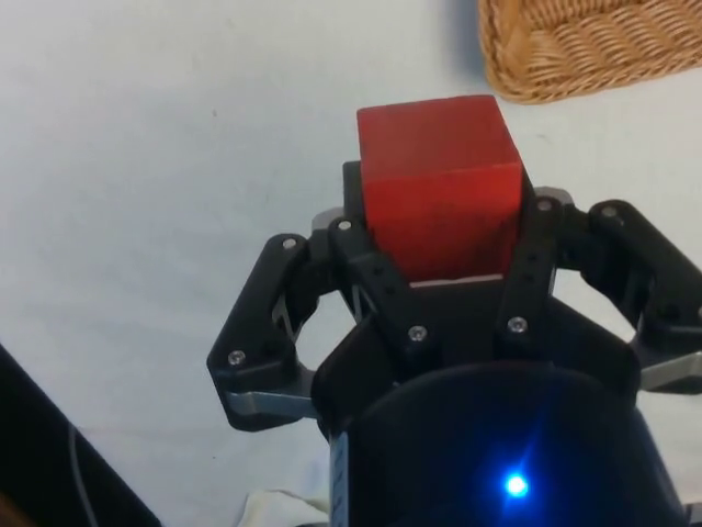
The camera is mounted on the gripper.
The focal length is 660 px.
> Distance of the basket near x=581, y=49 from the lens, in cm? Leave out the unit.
45.3
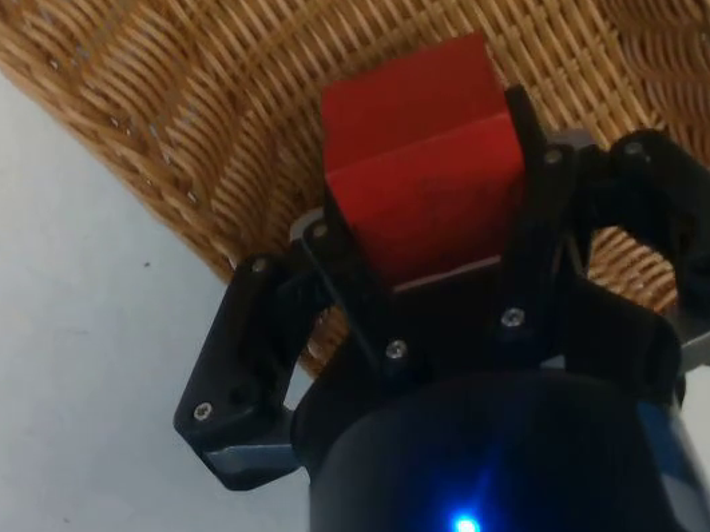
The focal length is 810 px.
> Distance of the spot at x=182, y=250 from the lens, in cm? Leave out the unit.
34.8
